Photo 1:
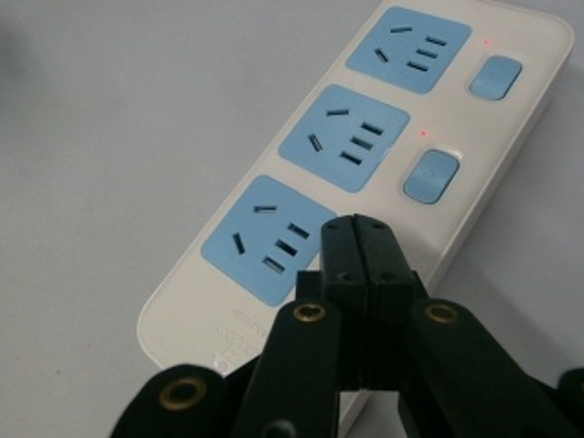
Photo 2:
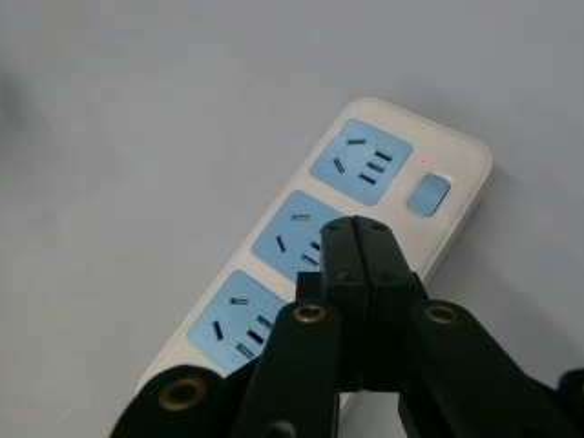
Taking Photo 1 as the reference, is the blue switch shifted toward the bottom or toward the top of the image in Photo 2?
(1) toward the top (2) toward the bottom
2
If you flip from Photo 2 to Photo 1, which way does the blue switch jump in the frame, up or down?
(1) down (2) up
2
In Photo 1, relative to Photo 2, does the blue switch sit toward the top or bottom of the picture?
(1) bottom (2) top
2
